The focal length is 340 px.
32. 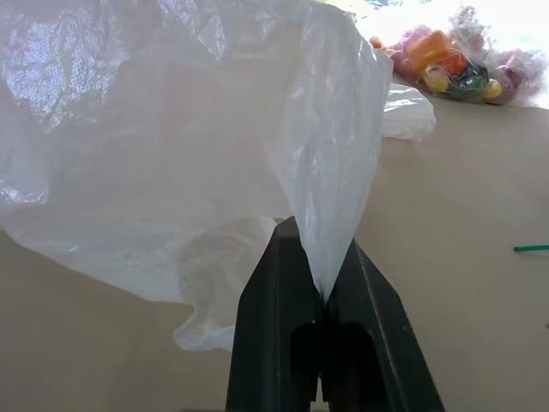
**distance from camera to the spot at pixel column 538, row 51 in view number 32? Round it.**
About 54 cm

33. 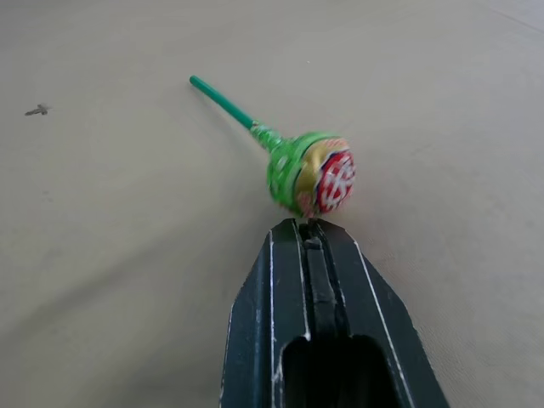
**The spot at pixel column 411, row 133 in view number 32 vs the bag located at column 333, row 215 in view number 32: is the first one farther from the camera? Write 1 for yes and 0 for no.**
1

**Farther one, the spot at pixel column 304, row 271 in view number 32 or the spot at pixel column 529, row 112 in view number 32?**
The spot at pixel column 529, row 112 in view number 32

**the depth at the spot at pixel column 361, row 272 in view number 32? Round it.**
About 7 cm

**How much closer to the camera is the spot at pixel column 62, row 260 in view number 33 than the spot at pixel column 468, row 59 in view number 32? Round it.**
38 cm

